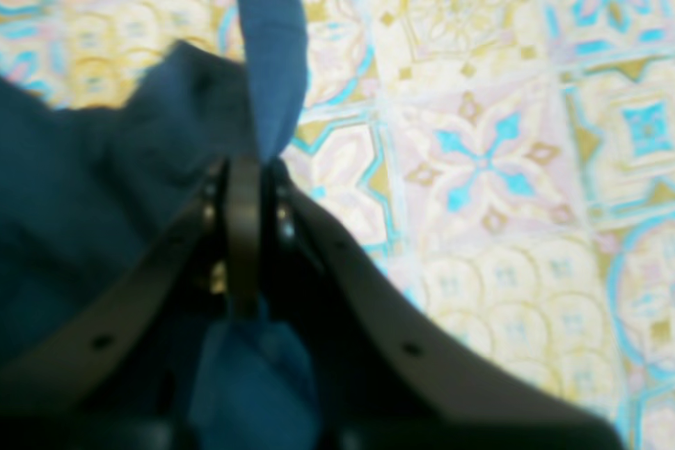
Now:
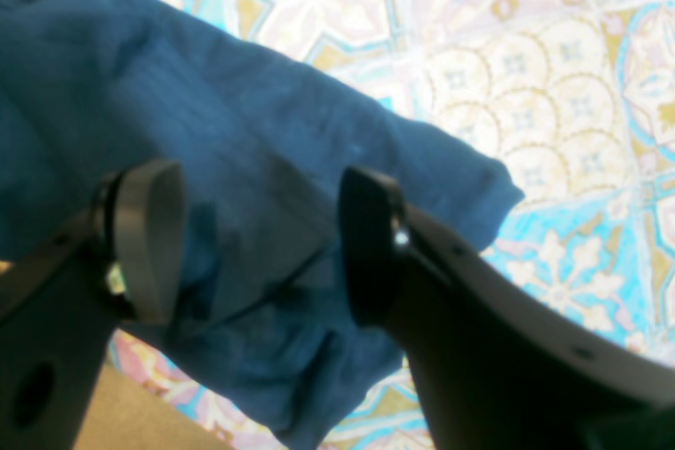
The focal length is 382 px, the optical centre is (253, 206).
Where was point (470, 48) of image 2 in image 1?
[463, 258]
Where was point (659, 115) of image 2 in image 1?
[651, 334]
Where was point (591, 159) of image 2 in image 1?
[583, 378]
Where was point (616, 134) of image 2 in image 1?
[607, 354]
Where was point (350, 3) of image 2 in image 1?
[349, 207]
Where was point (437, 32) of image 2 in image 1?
[431, 240]
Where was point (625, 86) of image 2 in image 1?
[618, 305]
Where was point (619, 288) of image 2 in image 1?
out of view
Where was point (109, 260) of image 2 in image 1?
on the gripper
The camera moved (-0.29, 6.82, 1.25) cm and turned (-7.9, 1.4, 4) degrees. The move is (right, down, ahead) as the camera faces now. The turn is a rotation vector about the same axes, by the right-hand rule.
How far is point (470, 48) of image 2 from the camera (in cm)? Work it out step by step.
Same point in image 1: (463, 258)
Lens distortion: small
Without the rotation = (463, 258) rotated by (7.9, -1.4, -4) degrees = (451, 191)
Shift in y = 191 − 48 = 143 px
Pixels from centre = 191 − 206 = -15 px
Depth = (focal length × move down − pixels from centre × move ahead) / shift = (382 × 6.82 − (-15) × 1.25) / 143 = (2605.24 − (-18.75)) / 143 = 2623.99 / 143 = 18.3 cm
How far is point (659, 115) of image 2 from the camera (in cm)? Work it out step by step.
Same point in image 1: (651, 334)
Lens distortion: too large to triangulate
Estimated depth ≈ 18.1 cm
